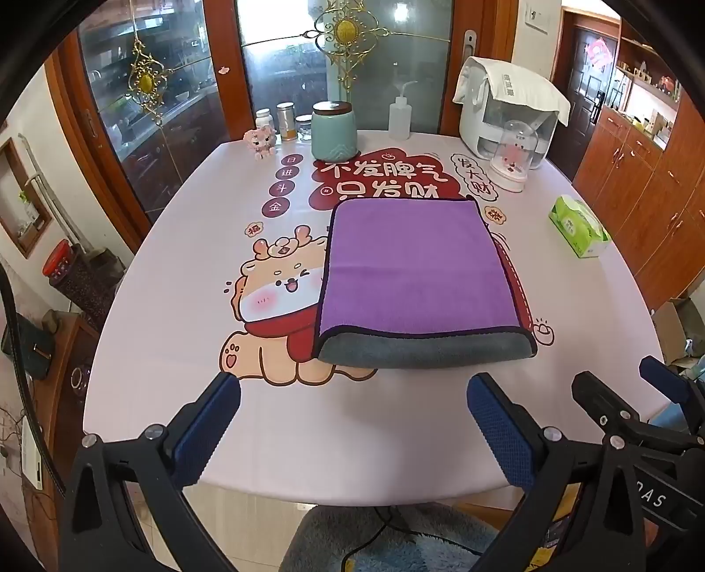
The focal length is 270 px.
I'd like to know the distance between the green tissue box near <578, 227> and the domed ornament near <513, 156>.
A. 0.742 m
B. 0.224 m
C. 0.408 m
B. 0.224 m
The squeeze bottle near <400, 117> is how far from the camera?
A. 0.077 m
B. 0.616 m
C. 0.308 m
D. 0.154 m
B. 0.616 m
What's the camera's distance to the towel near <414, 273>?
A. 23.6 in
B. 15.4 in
B. 15.4 in
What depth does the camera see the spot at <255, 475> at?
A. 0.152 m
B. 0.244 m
B. 0.244 m
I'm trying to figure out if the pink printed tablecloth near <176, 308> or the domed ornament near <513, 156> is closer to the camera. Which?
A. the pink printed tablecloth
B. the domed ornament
A. the pink printed tablecloth
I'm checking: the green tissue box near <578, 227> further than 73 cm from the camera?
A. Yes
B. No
B. No
